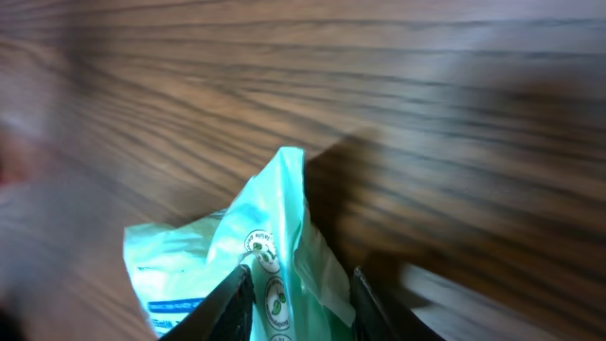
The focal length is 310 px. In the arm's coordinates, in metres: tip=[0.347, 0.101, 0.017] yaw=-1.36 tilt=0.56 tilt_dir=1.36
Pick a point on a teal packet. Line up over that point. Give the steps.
Teal packet: pixel (259, 235)
Spot straight below the gripper: (299, 282)
Gap right in the picture ≈ -0.010 m
Gap up in the picture ≈ 0.015 m
Picture right, in the arm's axes = (cos(yaw), sin(yaw)) = (cos(-1.36), sin(-1.36)) = (0.209, -0.978)
Picture up, in the arm's axes = (-sin(yaw), cos(yaw)) = (0.978, 0.209)
Move = gap right * picture right + gap up * picture up = -0.010 * (0.209, -0.978) + 0.015 * (0.978, 0.209) = (0.013, 0.013) m
New position = tip + move = (0.347, 0.101) + (0.013, 0.013) = (0.360, 0.114) m
Distance to move = sqrt(0.013^2 + 0.013^2) = 0.018 m
Lined up before moving (within 0.02 m)? 0.018 < 0.02, so yes
